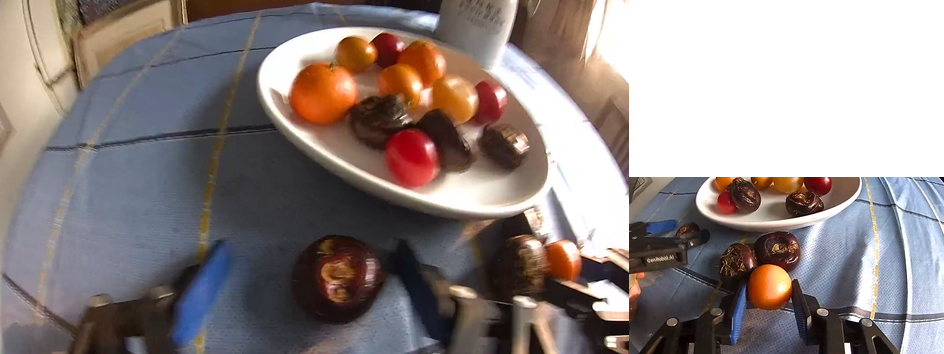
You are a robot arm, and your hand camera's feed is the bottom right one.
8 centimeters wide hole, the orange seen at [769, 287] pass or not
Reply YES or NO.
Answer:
YES
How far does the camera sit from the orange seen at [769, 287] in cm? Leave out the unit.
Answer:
10.3
